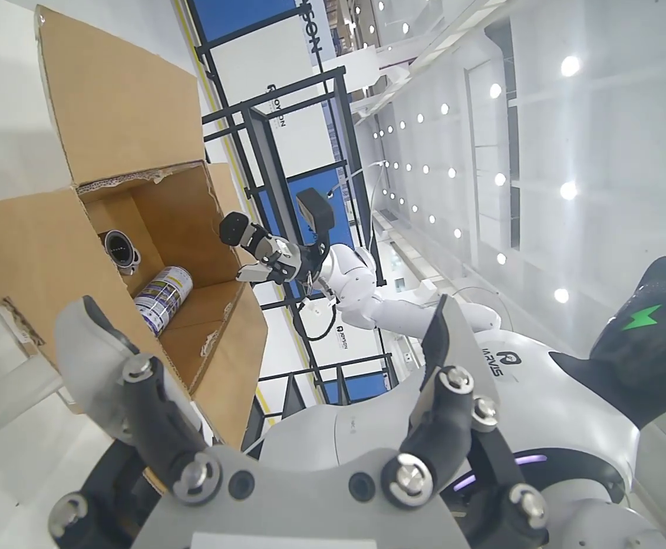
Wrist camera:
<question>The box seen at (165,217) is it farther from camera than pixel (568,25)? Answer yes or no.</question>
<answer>No</answer>
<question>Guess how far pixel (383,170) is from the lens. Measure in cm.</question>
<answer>~665.8 cm</answer>
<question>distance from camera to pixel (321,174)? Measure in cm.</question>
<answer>~316.9 cm</answer>
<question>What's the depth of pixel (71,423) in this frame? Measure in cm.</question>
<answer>~28.1 cm</answer>
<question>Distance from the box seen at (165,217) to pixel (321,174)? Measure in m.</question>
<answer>~2.872 m</answer>
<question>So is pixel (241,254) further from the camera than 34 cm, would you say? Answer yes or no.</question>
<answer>Yes</answer>
